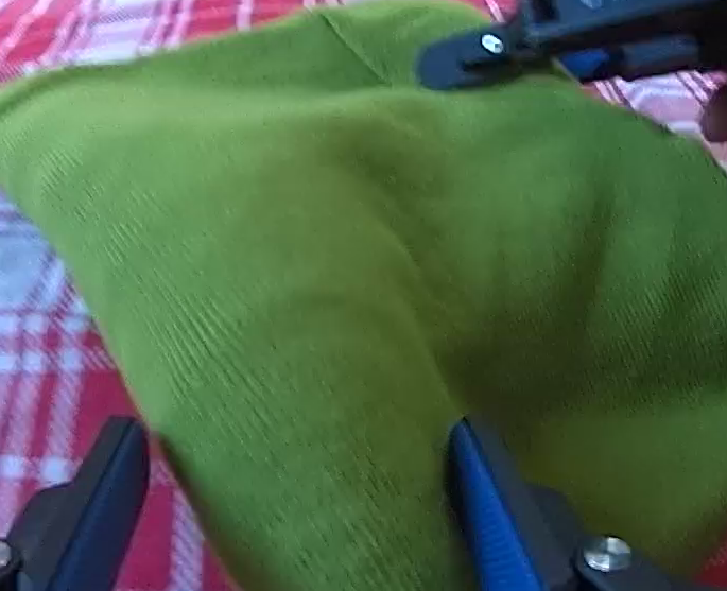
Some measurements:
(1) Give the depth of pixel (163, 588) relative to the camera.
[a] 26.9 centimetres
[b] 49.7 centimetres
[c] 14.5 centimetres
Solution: [c]
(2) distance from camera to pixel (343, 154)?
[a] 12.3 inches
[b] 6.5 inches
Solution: [b]
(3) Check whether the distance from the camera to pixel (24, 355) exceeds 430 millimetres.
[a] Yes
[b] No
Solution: [b]
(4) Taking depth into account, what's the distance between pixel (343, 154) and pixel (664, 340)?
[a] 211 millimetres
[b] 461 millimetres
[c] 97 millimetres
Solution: [c]
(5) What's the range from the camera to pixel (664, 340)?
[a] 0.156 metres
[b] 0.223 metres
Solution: [a]
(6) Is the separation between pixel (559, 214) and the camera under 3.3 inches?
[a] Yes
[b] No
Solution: [b]
